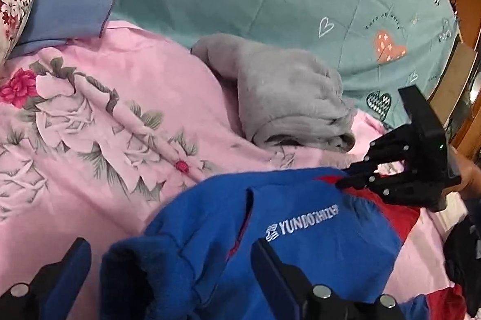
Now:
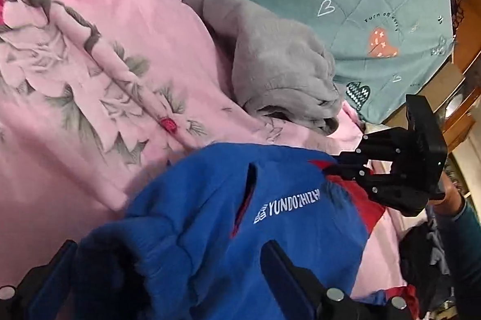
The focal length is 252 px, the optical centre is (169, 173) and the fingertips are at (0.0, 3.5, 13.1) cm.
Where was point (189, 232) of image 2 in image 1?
[190, 246]
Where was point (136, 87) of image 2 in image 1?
[152, 138]
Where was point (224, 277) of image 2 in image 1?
[232, 289]
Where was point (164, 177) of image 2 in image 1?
[170, 205]
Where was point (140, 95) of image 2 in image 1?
[155, 144]
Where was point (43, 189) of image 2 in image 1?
[80, 223]
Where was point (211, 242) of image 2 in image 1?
[211, 254]
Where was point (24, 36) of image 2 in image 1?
[56, 105]
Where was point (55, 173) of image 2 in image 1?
[89, 211]
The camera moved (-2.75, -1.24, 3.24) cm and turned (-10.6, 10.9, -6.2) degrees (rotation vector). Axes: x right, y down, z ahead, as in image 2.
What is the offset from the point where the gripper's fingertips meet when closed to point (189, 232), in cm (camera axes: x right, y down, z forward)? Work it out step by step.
Same point in image 1: (190, 246)
Lens distortion: small
Without the rotation = (190, 246) rotated by (10.6, -10.9, 6.2) degrees = (137, 197)
Parallax in x = 137 - 189 = -52 px
Pixels from centre = 137 - 169 = -32 px
Depth = (focal length * move right - pixels from centre * move ahead) / parallax = (252 * (-2.75) - (-32) * 3.24) / (-52) = (-693 - (-103.68)) / (-52) = -589.32 / (-52) = 11.3 cm
Right of the camera = (x - centre x) * depth / focal length = (189 - 169) * 11.3 / 252 = 0.9 cm
Down from the camera = (y - centre y) * depth / focal length = (232 - 173) * 11.3 / 252 = 2.6 cm
Offset = (right, down, depth) - fingertips = (0.9, 2.6, 11.3) - (0.0, 3.5, 13.1) = (0.9, -0.9, -1.8) cm
Between the fingers? maybe
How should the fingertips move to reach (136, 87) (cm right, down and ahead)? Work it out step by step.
Same point in image 1: (152, 138)
Lens distortion: small
Without the rotation = (152, 138) rotated by (10.6, -10.9, 6.2) degrees = (108, 82)
Parallax in x = 108 - 136 = -28 px
Pixels from centre = 108 - 169 = -61 px
Depth = (focal length * move right - pixels from centre * move ahead) / parallax = (252 * (-2.75) - (-61) * 3.24) / (-28) = (-693 - (-197.64)) / (-28) = -495.36 / (-28) = 17.7 cm
Right of the camera ~ -2.4 cm
Down from the camera ~ -6.3 cm
Offset = (right, down, depth) - fingertips = (-2.4, -6.3, 17.7) - (0.0, 3.5, 13.1) = (-2.4, -9.8, 4.6) cm
Between the fingers? no
